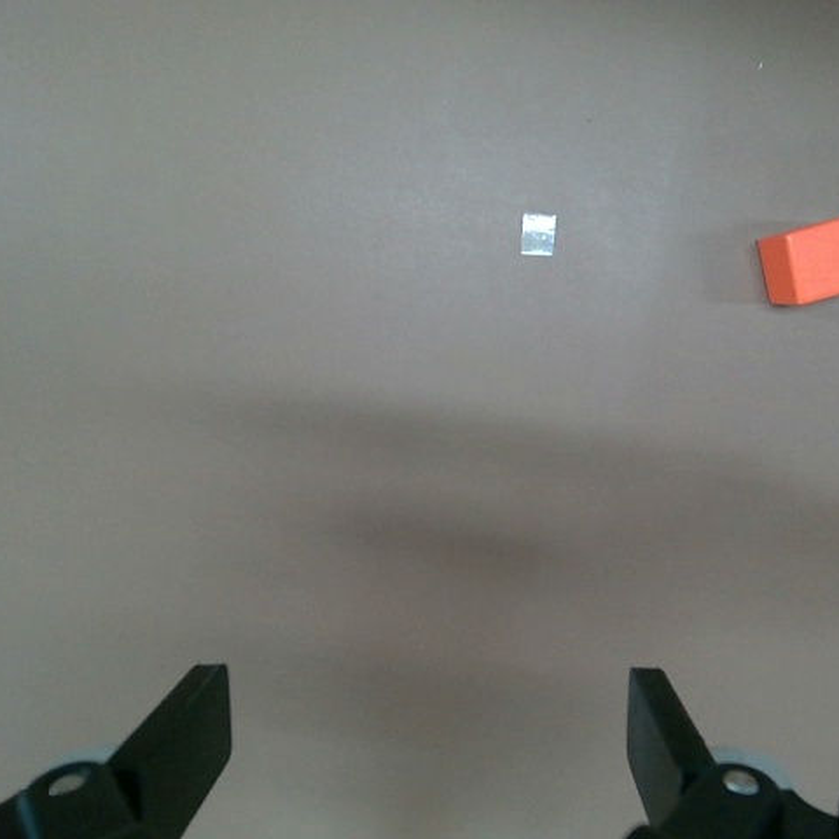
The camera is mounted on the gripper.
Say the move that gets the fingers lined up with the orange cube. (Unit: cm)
24.2cm to the right / 14.9cm up

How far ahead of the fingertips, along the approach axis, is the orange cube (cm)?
~30.9cm

